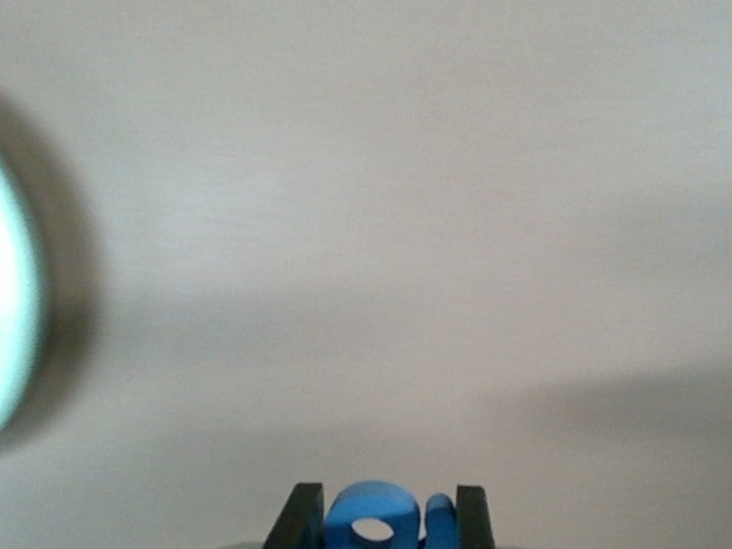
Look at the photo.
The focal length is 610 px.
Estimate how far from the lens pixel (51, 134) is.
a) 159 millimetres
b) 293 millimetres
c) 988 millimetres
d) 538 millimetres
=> b
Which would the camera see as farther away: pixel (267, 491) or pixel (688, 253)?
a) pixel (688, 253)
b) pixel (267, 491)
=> b
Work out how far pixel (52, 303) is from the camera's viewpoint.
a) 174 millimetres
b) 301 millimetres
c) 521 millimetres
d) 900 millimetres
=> b
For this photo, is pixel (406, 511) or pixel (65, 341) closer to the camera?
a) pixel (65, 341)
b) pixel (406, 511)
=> b
